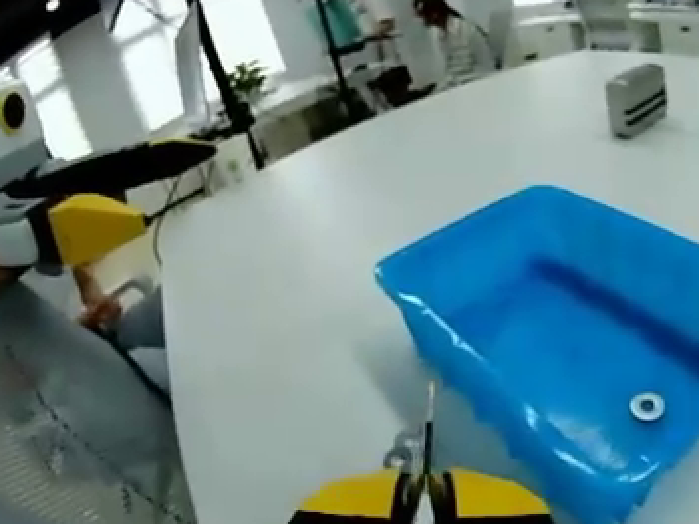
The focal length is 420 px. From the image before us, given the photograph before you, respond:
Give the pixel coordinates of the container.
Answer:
[475,336]

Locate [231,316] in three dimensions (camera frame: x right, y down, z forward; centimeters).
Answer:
(-10.0, 4.5, 34.1)

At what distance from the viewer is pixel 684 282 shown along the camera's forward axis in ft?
0.48

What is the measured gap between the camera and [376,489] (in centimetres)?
8.6

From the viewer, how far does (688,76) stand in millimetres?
523

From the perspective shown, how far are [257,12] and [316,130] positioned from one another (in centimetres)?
191.2

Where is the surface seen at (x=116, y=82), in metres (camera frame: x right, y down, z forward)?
(-2.383, -1.742, 3.424)

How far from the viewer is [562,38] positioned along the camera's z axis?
2.48 meters

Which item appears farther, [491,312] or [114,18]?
[114,18]

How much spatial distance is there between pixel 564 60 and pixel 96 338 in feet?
3.59

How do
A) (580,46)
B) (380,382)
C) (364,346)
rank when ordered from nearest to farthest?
(380,382), (364,346), (580,46)

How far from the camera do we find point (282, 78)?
411.0cm

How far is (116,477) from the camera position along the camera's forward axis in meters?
0.19

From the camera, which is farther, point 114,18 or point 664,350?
point 114,18

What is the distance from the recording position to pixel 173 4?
11.098ft

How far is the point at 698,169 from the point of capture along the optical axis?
0.27m

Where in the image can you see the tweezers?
(429, 437)

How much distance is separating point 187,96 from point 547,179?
0.83m

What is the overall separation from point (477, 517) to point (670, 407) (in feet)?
0.41
